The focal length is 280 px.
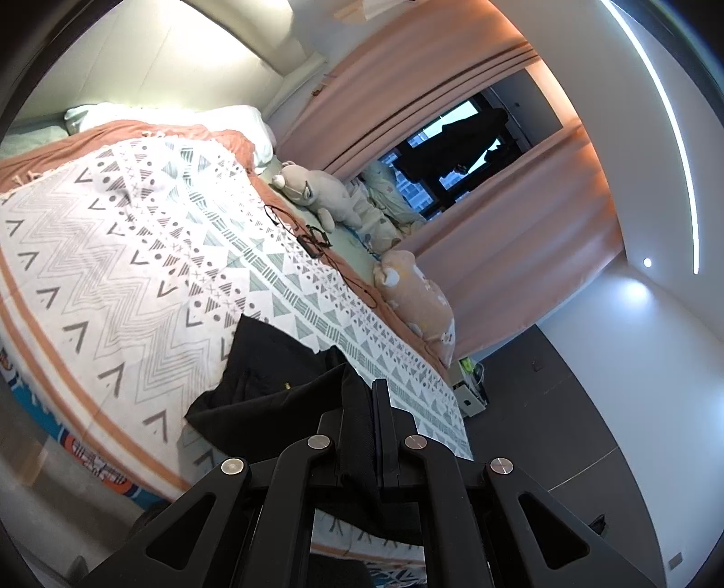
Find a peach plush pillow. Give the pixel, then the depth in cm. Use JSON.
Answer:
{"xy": [416, 298], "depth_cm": 141.8}

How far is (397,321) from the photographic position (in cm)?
132.4

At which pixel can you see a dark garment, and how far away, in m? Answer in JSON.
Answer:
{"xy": [267, 385], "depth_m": 0.455}

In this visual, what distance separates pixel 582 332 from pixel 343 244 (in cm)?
198.7

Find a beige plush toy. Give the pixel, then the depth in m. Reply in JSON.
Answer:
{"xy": [312, 194], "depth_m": 1.222}

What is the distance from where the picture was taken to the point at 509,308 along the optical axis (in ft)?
6.581

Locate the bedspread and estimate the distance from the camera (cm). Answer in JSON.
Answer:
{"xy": [135, 271], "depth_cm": 35.1}

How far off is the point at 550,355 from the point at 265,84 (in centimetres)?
270.2

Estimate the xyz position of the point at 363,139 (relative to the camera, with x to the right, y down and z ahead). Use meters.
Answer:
(-0.006, -1.082, 1.491)

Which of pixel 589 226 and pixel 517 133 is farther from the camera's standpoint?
pixel 517 133

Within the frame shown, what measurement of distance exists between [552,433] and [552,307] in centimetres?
101.7

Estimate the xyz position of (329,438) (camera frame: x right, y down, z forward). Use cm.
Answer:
(-1.1, 3.9, 8.0)

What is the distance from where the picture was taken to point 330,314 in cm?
87.0

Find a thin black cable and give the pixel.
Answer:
(311, 239)

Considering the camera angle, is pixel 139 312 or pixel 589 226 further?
pixel 589 226

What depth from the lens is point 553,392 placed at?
164.2cm

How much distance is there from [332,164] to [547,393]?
2191 millimetres

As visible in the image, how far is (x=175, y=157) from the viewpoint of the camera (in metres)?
0.508

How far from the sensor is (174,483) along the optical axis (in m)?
0.229

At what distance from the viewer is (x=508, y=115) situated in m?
1.816

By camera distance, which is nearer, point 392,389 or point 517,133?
point 392,389

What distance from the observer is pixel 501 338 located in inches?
78.62
